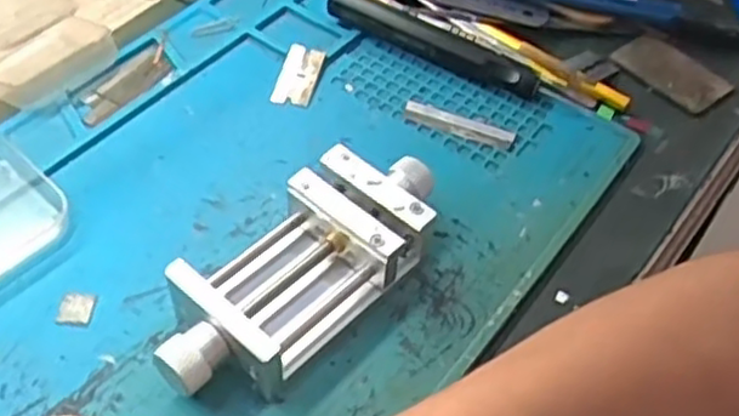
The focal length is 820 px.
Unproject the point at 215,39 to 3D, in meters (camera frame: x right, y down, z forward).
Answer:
(-0.082, -0.090, 0.436)

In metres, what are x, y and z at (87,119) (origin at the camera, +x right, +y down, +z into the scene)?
(-0.137, -0.043, 0.397)

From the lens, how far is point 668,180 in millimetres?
387

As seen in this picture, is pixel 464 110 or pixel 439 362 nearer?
pixel 439 362

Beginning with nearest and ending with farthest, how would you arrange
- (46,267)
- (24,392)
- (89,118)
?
(24,392), (46,267), (89,118)

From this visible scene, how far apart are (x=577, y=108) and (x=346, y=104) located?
0.117 meters

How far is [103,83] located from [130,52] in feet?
0.072

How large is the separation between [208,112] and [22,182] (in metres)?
0.092

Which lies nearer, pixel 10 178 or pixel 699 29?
pixel 10 178

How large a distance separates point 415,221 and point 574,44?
17.6 cm

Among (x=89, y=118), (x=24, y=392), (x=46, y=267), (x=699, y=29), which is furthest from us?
(x=699, y=29)

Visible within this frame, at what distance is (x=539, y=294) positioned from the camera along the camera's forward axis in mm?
343

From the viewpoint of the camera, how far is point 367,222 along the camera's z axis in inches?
12.79

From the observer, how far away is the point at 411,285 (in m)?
0.344

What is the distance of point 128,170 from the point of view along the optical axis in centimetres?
37.7

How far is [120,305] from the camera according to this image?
332mm

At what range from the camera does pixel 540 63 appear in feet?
1.403

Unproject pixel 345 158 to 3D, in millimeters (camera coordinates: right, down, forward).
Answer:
(-10, -21, 344)

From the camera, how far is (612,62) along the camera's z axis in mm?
437

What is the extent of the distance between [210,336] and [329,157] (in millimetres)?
94

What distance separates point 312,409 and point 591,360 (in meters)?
0.106

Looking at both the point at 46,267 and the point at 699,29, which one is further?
the point at 699,29

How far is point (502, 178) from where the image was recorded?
38.4 centimetres
